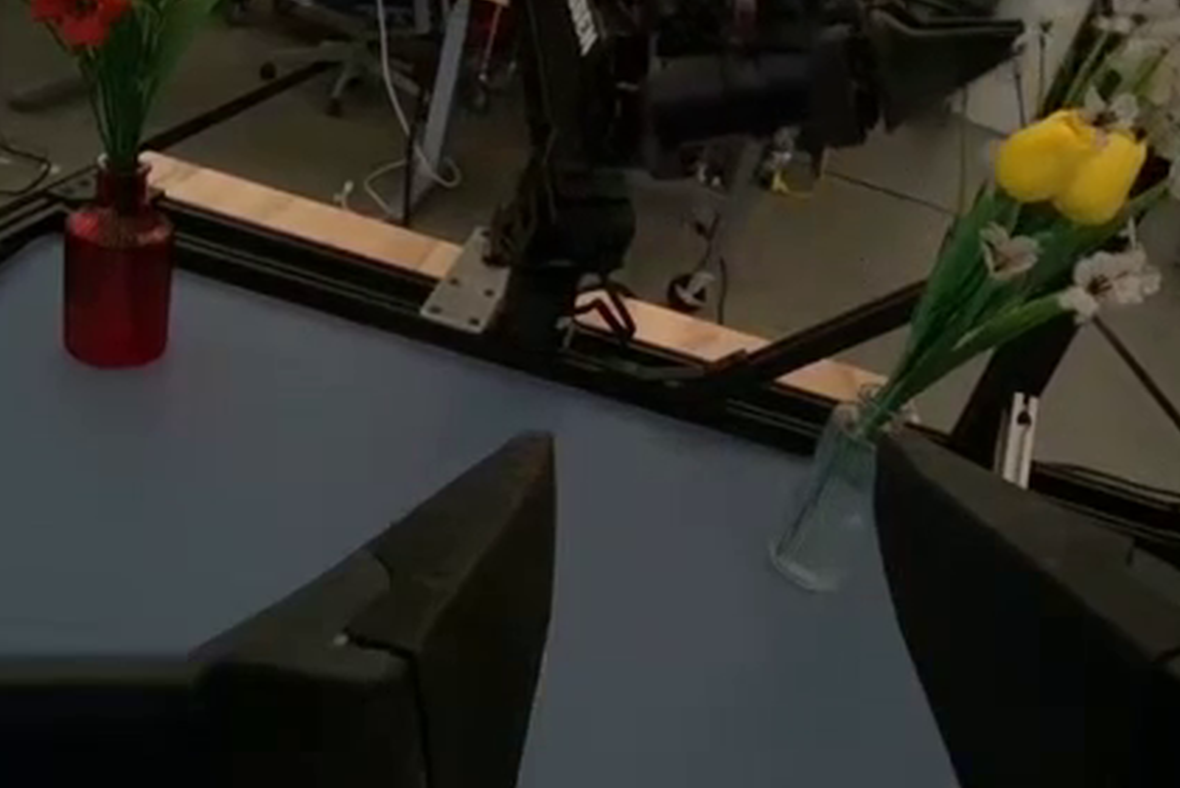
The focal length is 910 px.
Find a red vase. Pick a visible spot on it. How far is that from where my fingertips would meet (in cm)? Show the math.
Where the fingertips would meet: at (726, 481), depth ≈ 11.0 cm
Red vase: at (116, 231), depth ≈ 53.5 cm
Forward = object depth − fingertip depth = 53.5 − 11.0 = 42.5 cm
Right of the fingertips ≈ -32.2 cm
Down from the fingertips ≈ -7.3 cm
Straight-line distance = √(forward² + right² + down²) = √(42.5² + (-32.2)² + (-7.3)²) = 53.8 cm
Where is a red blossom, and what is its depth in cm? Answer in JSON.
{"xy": [79, 7], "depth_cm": 37.2}
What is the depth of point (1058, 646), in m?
0.07
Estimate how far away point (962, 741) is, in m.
0.09
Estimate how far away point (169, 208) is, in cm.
73.5
